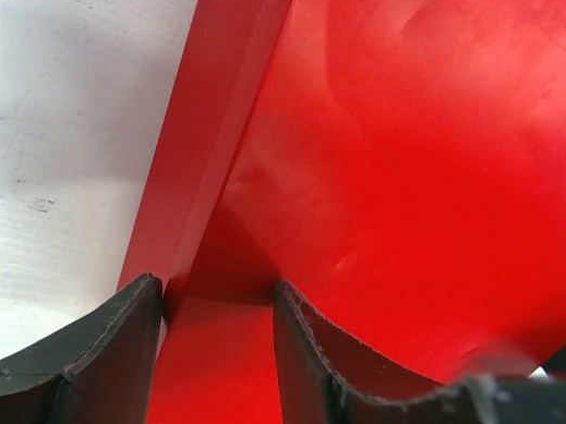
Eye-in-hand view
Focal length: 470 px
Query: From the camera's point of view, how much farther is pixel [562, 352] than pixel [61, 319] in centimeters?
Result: 5.0
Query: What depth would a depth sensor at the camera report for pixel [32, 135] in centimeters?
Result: 15.2
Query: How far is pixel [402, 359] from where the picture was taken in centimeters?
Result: 19.6
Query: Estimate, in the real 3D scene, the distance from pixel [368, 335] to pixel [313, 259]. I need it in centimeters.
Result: 5.0
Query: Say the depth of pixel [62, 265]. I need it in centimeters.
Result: 18.5
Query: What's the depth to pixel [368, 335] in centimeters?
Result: 17.8
